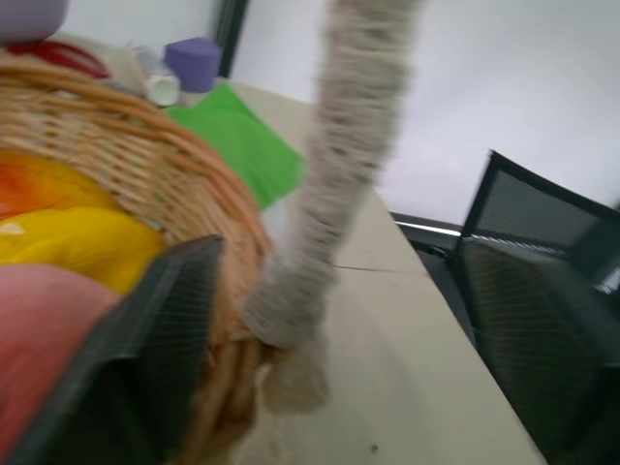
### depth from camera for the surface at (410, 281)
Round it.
about 14in

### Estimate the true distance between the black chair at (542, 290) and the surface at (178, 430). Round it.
about 3in

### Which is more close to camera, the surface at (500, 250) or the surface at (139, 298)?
the surface at (139, 298)

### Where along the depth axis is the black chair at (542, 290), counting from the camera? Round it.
about 3in

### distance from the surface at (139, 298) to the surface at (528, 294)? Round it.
about 3in

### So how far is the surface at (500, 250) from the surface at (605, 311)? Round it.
about 1in

